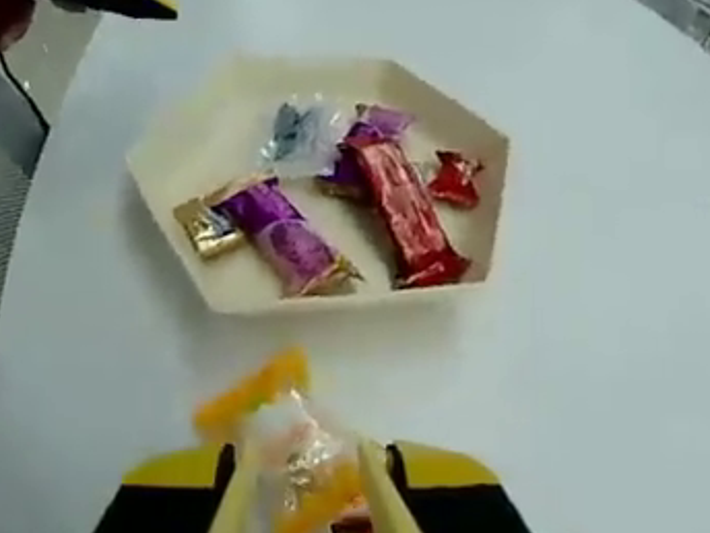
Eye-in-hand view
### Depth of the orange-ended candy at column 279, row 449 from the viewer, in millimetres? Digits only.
140

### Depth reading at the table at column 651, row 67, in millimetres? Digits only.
480

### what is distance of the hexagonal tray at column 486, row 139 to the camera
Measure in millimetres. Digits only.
255

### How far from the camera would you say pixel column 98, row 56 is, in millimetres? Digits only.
351

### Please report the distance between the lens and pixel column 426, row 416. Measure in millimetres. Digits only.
179

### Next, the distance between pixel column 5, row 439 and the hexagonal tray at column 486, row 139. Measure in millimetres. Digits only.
313

